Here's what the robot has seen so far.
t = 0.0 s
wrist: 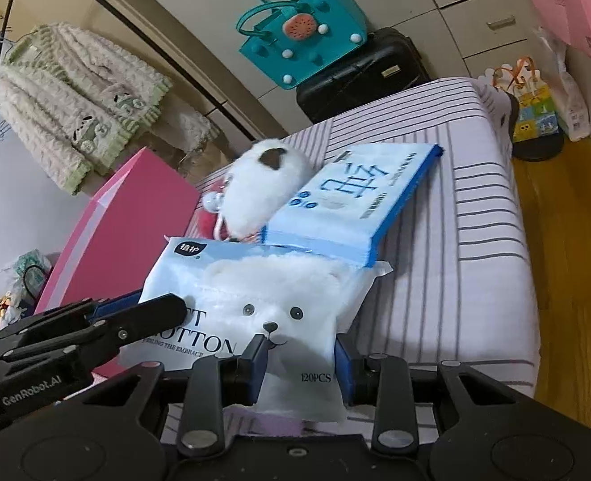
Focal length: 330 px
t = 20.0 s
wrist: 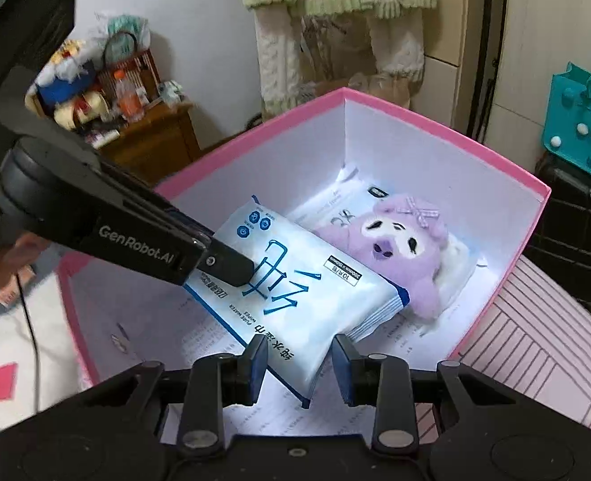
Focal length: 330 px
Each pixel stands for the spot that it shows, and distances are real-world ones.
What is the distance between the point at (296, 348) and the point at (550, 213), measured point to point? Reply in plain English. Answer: Estimated: 30.9 in.
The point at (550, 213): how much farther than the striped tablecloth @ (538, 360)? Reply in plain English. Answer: By about 16.3 in.
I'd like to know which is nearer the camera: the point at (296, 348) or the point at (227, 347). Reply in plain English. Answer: Should be the point at (296, 348).
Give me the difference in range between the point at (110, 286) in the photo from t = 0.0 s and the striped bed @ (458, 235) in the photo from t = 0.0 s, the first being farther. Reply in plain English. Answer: Looks like 5.5 in.
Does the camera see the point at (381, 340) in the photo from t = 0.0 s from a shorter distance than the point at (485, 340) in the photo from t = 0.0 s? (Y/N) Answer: N
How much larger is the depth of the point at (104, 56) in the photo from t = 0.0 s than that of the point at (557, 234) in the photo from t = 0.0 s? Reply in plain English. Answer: Close to 9.1 in.
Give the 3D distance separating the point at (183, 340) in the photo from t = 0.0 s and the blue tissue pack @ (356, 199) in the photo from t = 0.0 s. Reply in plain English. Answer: About 5.0 in, straight-line.
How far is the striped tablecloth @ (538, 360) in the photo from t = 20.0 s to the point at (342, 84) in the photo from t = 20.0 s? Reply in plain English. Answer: I get 42.1 in.
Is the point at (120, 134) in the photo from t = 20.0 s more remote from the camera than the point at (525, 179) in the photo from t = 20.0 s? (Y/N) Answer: Y
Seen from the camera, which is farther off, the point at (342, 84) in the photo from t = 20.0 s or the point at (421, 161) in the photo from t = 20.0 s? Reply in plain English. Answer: That's the point at (342, 84) in the photo from t = 20.0 s.
